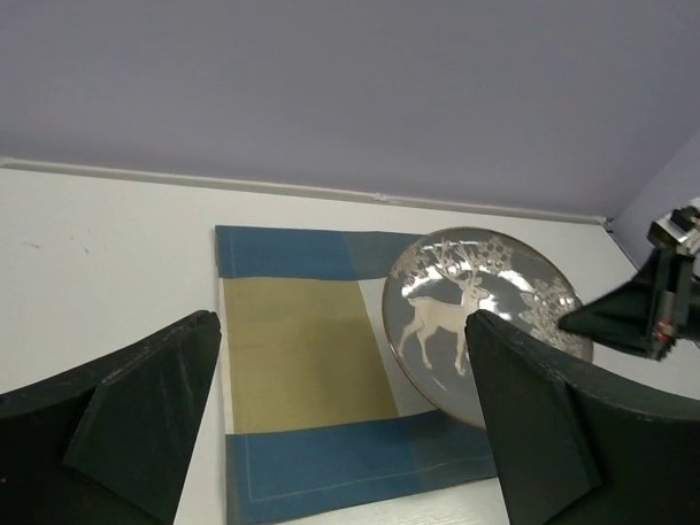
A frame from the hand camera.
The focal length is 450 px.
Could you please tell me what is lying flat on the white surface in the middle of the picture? It is a cloth placemat with blue and mustard-yellow sections.
Let me know the depth of the placemat at (301, 377). I need it in m. 0.487 m.
depth from camera for the spot at pixel (332, 179)
I need it in m. 0.737 m.
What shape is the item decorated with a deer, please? Round
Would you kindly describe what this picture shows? A grey plate with a pale deer design is tilted over a blue and mustard-yellow placemat on a white surface, with a black gripper at its right edge and two dark gripper fingers in the foreground.
